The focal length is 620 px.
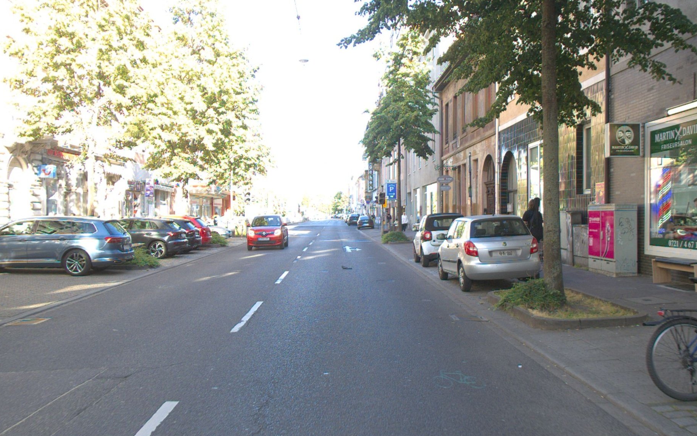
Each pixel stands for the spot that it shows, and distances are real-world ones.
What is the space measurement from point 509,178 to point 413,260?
251 inches

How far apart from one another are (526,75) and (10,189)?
67.4 feet

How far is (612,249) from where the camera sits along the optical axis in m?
13.7

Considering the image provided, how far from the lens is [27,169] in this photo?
82.8 ft

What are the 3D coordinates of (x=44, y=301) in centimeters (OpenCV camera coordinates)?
(-565, 149, 1151)

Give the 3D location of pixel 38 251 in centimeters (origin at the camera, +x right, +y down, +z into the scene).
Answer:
(-797, 81, 1589)

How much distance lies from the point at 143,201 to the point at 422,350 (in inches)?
1409

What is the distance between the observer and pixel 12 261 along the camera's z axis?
52.0 ft

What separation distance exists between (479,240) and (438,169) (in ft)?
88.3

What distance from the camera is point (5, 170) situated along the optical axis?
23229 mm

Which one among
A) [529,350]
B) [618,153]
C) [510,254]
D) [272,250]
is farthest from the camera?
[272,250]

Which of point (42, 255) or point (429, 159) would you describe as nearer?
point (42, 255)

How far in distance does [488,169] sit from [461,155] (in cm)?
493

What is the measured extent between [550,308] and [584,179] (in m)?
8.66

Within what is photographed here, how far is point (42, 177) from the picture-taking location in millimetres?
26109

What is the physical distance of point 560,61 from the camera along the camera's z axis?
10.2 metres

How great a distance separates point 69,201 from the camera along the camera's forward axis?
97.3 ft

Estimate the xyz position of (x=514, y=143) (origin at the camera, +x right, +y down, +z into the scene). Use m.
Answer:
(6.18, -2.63, 22.92)

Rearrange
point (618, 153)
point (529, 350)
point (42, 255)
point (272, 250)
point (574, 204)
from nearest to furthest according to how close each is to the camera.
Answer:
1. point (529, 350)
2. point (618, 153)
3. point (42, 255)
4. point (574, 204)
5. point (272, 250)

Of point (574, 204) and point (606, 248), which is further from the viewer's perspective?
point (574, 204)

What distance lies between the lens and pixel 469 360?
672 cm

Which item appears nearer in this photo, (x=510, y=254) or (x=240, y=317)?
(x=240, y=317)

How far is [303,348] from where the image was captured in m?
7.17
